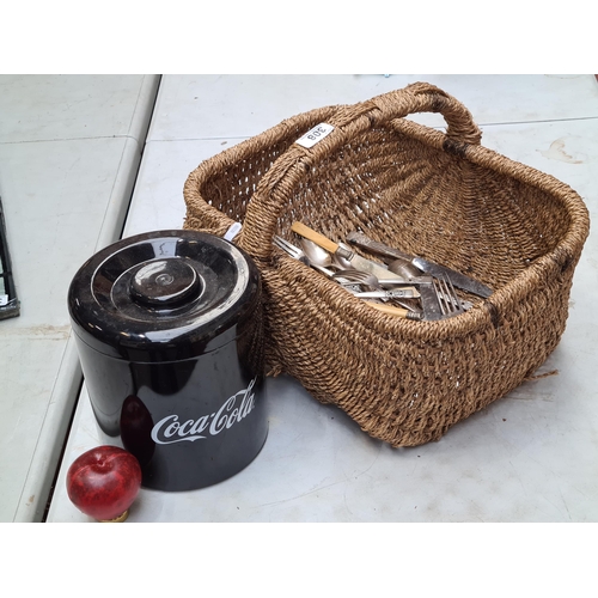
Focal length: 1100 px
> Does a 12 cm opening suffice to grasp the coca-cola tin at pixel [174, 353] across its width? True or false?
false
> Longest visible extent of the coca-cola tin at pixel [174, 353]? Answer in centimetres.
24.6 cm
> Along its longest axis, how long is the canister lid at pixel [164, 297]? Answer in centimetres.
17.9 cm
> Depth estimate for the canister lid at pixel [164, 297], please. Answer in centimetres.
102.9 cm
